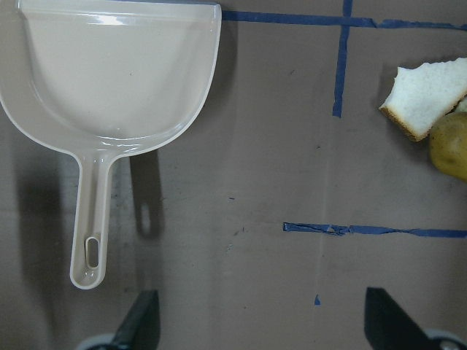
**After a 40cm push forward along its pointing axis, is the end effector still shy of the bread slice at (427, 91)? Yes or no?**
No

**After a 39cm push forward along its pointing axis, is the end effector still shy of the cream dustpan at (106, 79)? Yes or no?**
No

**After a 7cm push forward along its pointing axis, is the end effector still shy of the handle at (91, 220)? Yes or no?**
Yes

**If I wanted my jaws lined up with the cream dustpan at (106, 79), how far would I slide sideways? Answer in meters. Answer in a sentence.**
Measured left/right from the fingertips, the cream dustpan at (106, 79) sits 0.159m left.

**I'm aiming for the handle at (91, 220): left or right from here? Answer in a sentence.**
With respect to the fingers, the handle at (91, 220) is located on the left.

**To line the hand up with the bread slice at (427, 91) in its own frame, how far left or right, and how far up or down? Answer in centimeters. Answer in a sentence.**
To center the bread slice at (427, 91) on the tool axis, the gripper moves 20.1cm right and 13.1cm up.

